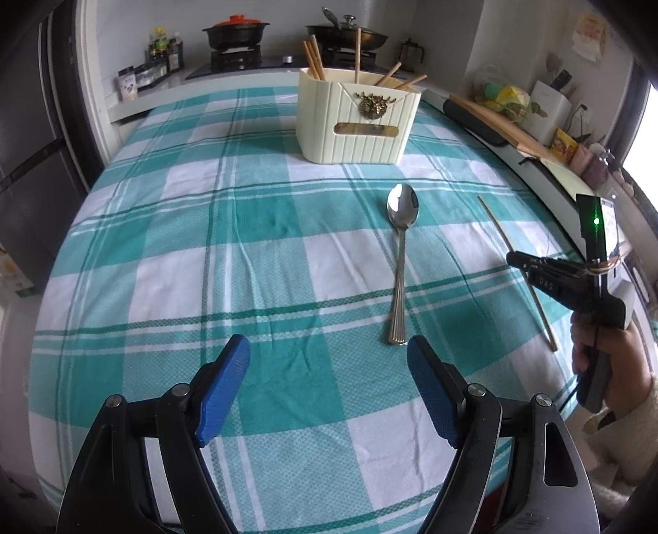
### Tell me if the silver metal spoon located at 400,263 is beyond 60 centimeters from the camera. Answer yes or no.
no

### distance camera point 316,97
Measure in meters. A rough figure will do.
0.26

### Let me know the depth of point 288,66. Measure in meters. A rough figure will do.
0.60

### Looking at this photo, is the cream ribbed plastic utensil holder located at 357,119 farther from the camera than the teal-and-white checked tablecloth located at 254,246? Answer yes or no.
yes

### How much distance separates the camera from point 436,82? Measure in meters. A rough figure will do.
0.82

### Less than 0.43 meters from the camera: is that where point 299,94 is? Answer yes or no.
yes

